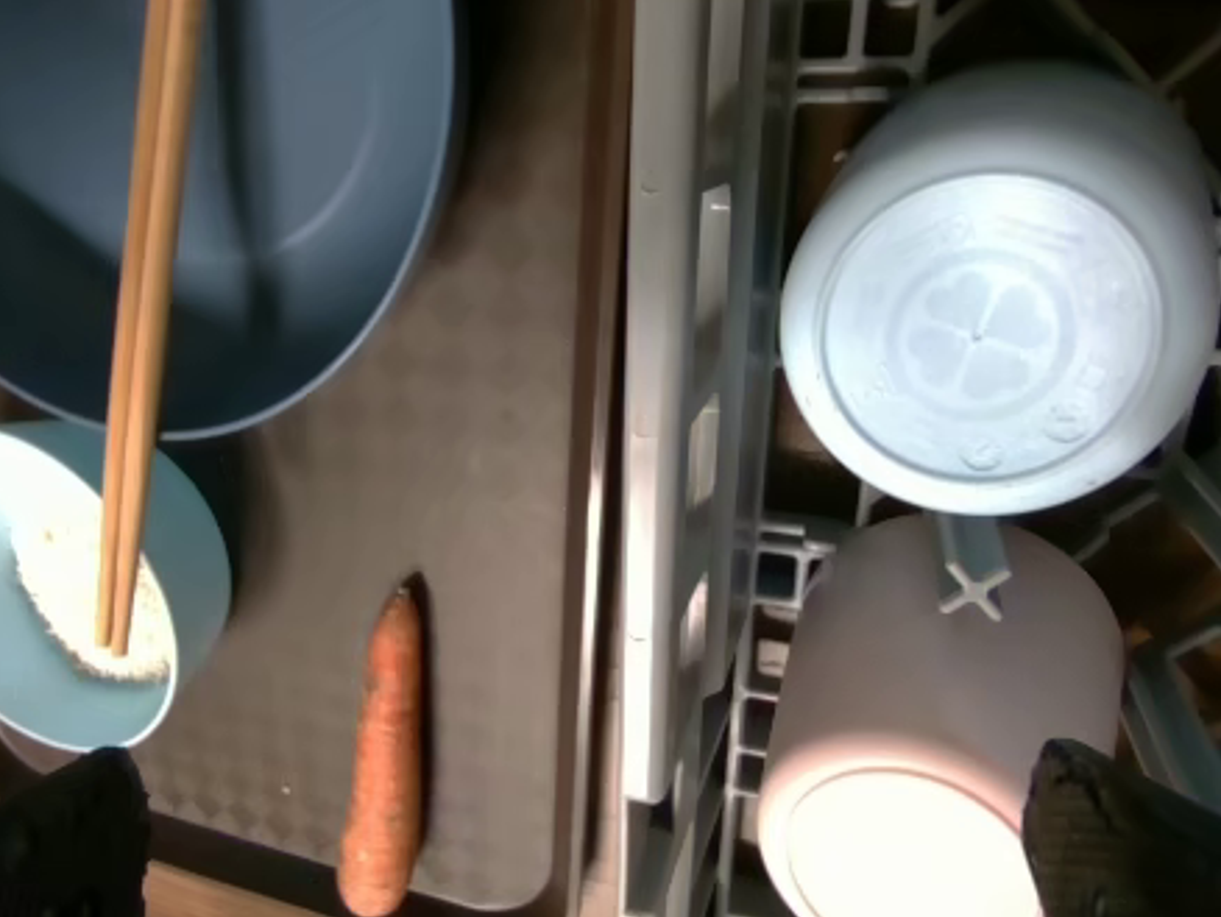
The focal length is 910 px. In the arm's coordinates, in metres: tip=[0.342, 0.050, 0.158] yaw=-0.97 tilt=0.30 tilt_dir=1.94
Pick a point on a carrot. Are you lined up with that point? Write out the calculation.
Carrot: at (380, 845)
Going straight down, the gripper lands at: (686, 550)
Error right in the image ≈ -0.112 m
Error up in the image ≈ -0.161 m
Image right, in the arm's axes = (cos(yaw), sin(yaw)) = (cos(-0.97), sin(-0.97)) = (0.565, -0.825)
Image up, in the arm's axes = (-sin(yaw), cos(yaw)) = (0.825, 0.565)
Move = error right · image right + error up · image up = -0.112 · (0.565, -0.825) + (-0.161) · (0.825, 0.565) = (-0.196, 0.001) m
Target = tip + move = (0.342, 0.050) + (-0.196, 0.001) = (0.146, 0.051) m
Distance to move = √((-0.196)² + 0.001²) = 0.196 m
Lined up (within 0.02 m)? 0.196 ≥ 0.02, so no
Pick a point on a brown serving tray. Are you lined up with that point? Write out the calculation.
Brown serving tray: at (427, 469)
Going straight down, the gripper lands at: (686, 550)
Error right in the image ≈ -0.097 m
Error up in the image ≈ -0.028 m (measured in the arm's xy plane; from this camera angle, the point appears above the landing spot)
Image right, in the arm's axes = (cos(yaw), sin(yaw)) = (cos(-0.97), sin(-0.97)) = (0.565, -0.825)
Image up, in the arm's axes = (-sin(yaw), cos(yaw)) = (0.825, 0.565)
Move = error right · image right + error up · image up = -0.097 · (0.565, -0.825) + (-0.028) · (0.825, 0.565) = (-0.078, 0.064) m
Target = tip + move = (0.342, 0.050) + (-0.078, 0.064) = (0.264, 0.114) m
Distance to move = √((-0.078)² + 0.064²) = 0.101 m
Lined up (within 0.02 m)? 0.101 ≥ 0.02, so no
